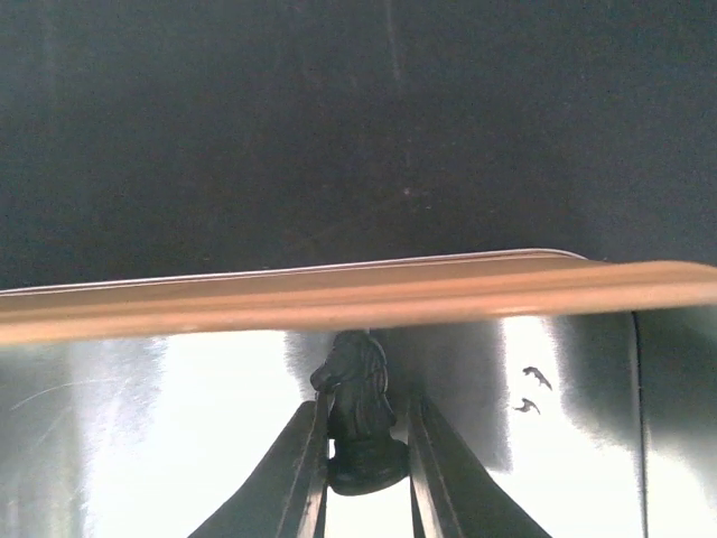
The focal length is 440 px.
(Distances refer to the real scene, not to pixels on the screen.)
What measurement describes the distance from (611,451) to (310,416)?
70 millimetres

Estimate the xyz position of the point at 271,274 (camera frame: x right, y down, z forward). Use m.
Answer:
(-0.020, 0.001, 0.105)

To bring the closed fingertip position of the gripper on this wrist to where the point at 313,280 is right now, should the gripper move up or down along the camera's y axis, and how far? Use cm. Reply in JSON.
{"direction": "up", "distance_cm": 3.1}

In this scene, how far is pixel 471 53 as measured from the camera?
0.323 feet

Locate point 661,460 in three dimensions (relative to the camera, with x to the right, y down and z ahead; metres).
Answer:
(0.069, 0.043, 0.098)

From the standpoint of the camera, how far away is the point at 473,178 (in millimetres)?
100

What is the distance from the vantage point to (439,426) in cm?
7.5

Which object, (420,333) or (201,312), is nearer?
(201,312)

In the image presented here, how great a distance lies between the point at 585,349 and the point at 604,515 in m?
0.039

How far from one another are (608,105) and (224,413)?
115 mm

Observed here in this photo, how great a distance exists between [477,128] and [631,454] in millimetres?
82

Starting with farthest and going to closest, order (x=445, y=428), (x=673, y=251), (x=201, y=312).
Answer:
(x=673, y=251) > (x=445, y=428) > (x=201, y=312)

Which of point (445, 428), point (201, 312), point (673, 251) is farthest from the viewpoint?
point (673, 251)

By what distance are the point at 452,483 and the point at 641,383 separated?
0.064 metres

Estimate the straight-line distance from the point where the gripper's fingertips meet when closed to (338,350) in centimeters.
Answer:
1.7

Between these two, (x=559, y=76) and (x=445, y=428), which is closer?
(x=445, y=428)

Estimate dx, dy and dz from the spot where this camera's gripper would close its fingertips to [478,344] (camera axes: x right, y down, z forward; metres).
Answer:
(0.026, -0.016, 0.004)

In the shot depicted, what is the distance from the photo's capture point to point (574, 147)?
0.320 ft

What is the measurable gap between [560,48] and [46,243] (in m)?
0.133

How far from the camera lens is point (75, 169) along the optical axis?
0.109 m

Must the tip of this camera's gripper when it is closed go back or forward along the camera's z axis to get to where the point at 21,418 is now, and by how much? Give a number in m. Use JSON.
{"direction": "forward", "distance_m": 0.019}

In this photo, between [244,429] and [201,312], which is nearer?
[201,312]

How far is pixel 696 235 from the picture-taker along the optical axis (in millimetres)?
96

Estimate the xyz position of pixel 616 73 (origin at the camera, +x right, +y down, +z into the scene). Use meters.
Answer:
(0.058, -0.044, 0.096)

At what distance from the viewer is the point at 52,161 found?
0.360 feet

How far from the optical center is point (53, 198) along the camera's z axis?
4.34 inches

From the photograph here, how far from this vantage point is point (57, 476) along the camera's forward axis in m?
0.114
